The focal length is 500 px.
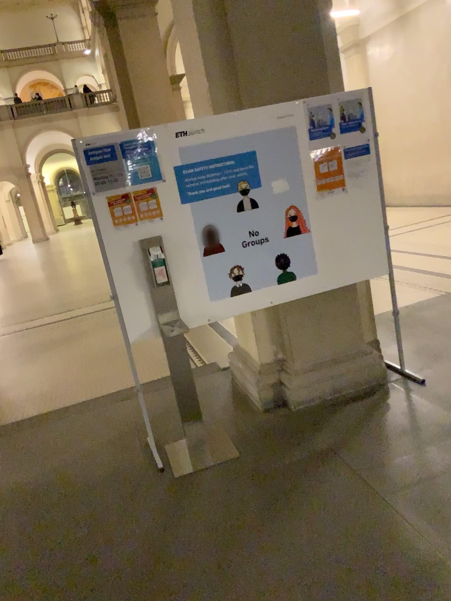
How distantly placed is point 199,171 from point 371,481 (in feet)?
6.28

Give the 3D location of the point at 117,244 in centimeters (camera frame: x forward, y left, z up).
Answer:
(283, 61, 28)

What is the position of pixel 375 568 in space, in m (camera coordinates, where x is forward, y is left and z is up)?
(1.94, -0.59, -1.07)

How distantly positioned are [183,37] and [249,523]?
110 inches

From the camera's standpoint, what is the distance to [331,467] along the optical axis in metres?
2.63

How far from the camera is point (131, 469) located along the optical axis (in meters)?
3.01

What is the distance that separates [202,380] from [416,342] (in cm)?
177

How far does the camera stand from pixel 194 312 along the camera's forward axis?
3037 millimetres

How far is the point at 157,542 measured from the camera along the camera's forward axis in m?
2.33

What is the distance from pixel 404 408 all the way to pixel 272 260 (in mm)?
1228

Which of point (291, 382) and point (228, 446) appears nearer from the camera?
point (228, 446)

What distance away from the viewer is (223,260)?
304cm

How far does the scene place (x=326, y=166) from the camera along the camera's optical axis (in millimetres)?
3121

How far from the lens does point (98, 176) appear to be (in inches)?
108

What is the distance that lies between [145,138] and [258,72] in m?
0.82

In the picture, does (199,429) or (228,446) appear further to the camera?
(199,429)

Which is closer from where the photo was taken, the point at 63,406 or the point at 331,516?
the point at 331,516

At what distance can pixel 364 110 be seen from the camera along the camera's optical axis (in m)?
3.13

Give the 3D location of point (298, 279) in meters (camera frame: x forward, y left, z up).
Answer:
(3.20, -0.48, 0.09)

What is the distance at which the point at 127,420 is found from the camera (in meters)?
3.69

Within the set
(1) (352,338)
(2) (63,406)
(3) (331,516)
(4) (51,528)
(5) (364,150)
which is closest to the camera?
(3) (331,516)

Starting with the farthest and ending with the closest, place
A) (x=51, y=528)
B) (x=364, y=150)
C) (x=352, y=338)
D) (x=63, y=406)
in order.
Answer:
(x=63, y=406), (x=352, y=338), (x=364, y=150), (x=51, y=528)

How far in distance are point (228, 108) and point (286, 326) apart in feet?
4.78
